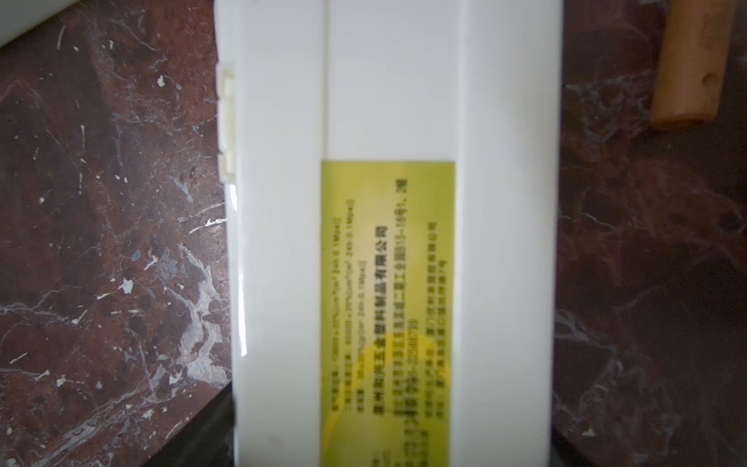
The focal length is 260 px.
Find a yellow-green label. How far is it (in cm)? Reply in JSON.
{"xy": [387, 203], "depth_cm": 5.5}
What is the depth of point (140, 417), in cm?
17.6
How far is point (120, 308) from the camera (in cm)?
17.6
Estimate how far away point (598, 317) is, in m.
0.15
